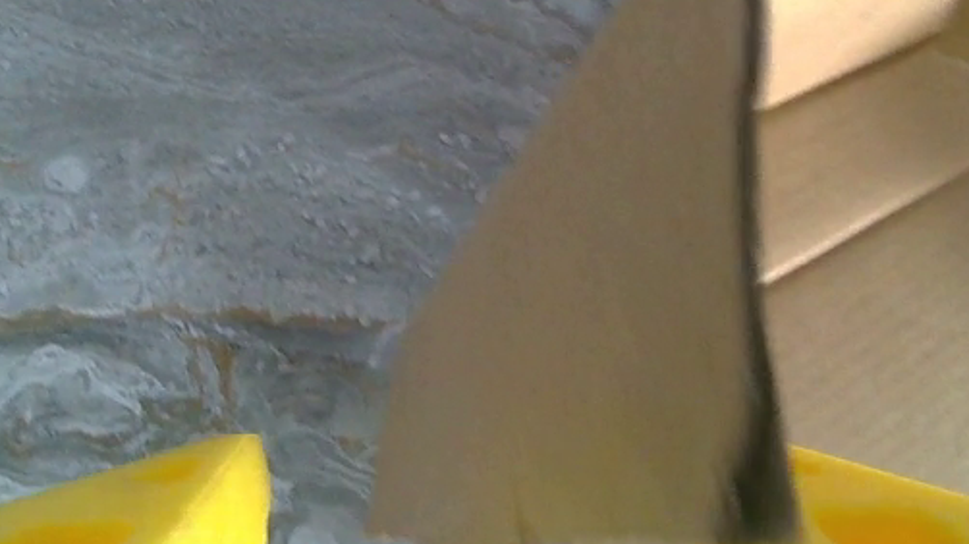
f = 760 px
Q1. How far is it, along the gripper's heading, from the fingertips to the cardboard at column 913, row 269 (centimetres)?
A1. about 16 centimetres

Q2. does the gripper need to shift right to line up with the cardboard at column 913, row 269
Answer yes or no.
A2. yes

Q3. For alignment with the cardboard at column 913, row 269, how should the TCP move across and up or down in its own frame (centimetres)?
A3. 16 centimetres right, 7 centimetres down

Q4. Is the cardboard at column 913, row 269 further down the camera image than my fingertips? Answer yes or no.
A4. no

